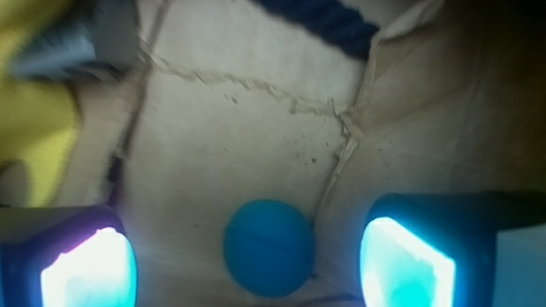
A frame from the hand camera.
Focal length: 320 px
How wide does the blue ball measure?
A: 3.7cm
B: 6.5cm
A: 3.7cm
